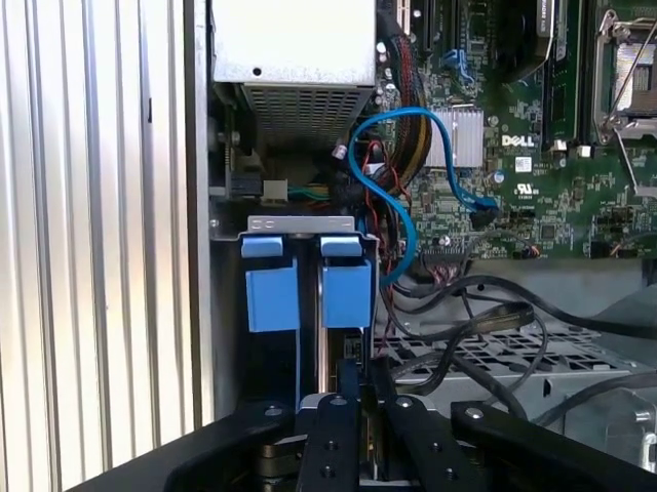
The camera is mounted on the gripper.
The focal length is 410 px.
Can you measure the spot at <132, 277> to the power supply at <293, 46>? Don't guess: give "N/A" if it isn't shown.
around 22.8 cm
